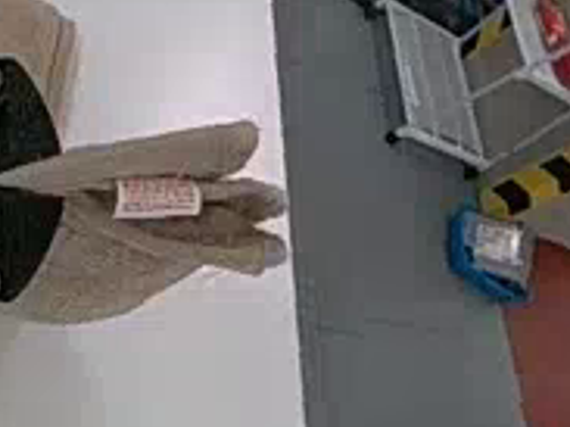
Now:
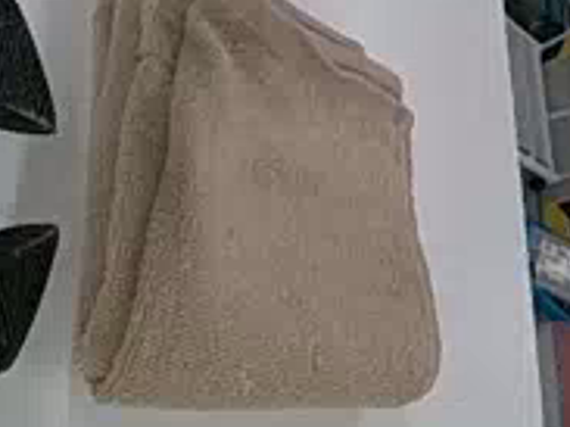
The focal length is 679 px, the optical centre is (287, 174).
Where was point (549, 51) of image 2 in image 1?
[468, 43]
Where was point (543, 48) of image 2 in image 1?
[462, 41]
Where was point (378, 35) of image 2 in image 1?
out of view
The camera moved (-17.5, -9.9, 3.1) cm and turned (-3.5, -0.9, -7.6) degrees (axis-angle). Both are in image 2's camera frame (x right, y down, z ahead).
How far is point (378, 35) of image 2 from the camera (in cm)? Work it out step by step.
Same point in image 1: out of view, so can't triangulate
Depth by eye ≈ 46.6 cm
